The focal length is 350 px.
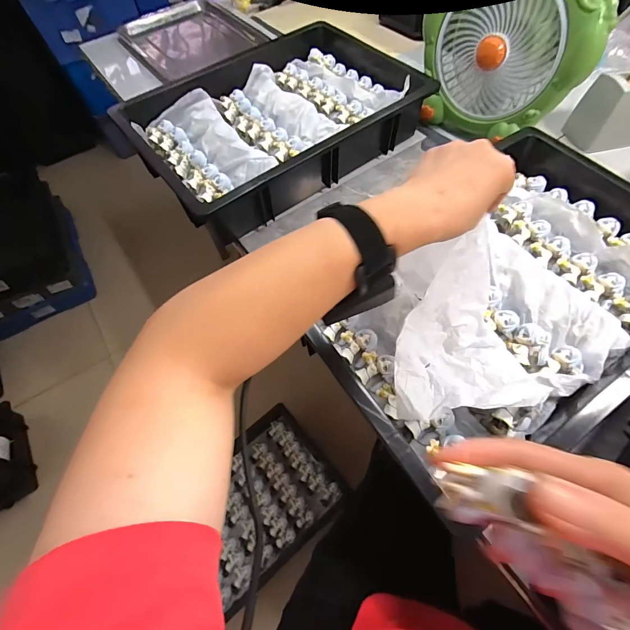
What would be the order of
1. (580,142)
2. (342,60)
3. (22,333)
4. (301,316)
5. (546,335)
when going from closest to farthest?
1. (301,316)
2. (546,335)
3. (580,142)
4. (342,60)
5. (22,333)

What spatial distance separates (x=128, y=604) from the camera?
133 millimetres

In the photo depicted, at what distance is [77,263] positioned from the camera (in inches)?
62.70

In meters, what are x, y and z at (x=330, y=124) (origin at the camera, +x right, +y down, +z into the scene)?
(0.025, -0.309, 0.563)

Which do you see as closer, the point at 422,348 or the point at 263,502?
the point at 422,348

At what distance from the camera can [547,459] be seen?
0.569 ft

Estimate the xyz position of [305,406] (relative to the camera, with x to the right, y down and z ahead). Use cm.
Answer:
(-2.8, 26.5, 100.4)

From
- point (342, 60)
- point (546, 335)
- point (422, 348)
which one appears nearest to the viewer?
point (422, 348)

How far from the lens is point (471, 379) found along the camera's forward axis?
1.122 ft

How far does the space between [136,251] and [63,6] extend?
989 mm

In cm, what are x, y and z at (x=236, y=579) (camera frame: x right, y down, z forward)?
(-19.6, 65.9, 86.5)

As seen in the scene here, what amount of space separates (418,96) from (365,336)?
401 millimetres

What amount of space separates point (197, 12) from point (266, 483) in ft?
4.078

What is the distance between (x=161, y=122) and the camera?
0.577 metres

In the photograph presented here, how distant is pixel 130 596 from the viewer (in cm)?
13.4

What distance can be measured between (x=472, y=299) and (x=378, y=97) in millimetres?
424

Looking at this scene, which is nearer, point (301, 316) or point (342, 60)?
point (301, 316)

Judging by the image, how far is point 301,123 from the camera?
0.565 meters

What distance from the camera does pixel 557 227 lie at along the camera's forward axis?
45.2cm

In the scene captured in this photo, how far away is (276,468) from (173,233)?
1433 millimetres

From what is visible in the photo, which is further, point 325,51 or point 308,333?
point 325,51

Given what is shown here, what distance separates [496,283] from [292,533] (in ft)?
2.648

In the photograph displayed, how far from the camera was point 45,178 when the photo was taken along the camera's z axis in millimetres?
1772
